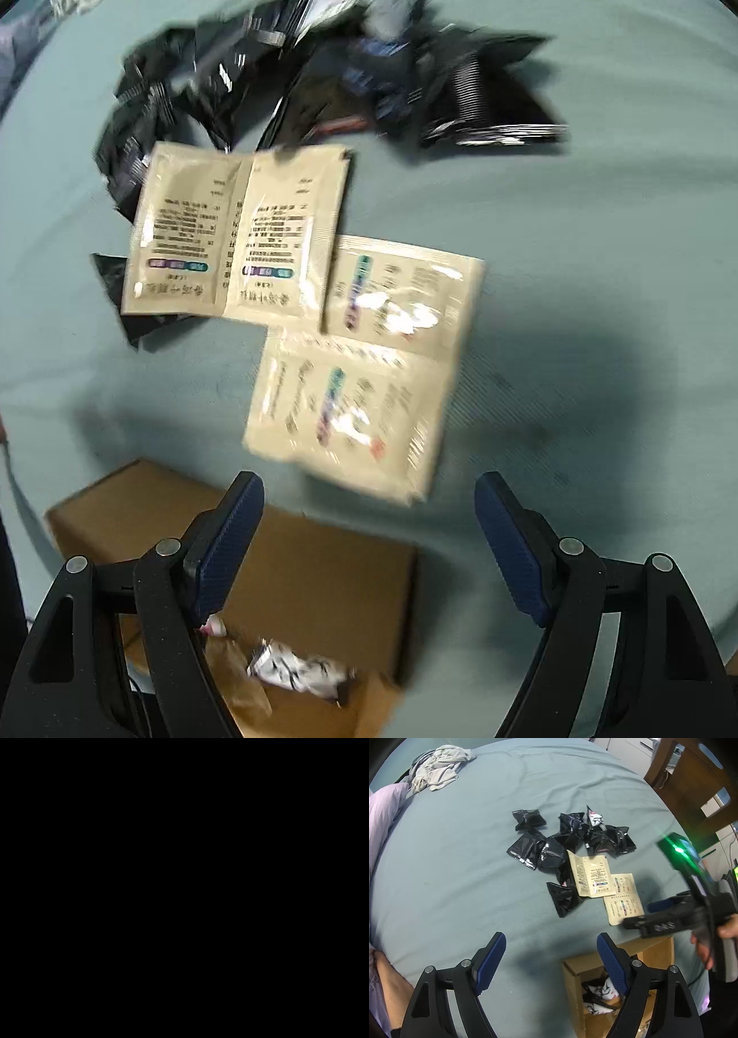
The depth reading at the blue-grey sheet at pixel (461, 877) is 22.6 cm.
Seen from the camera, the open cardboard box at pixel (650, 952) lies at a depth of 21.1 cm.
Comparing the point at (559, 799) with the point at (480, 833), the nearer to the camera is the point at (480, 833).
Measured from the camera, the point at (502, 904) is 22.5 cm away.
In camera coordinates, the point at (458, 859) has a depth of 23.3 cm.
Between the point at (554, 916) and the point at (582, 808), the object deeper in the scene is the point at (582, 808).
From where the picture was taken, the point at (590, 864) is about 25.8 cm away.
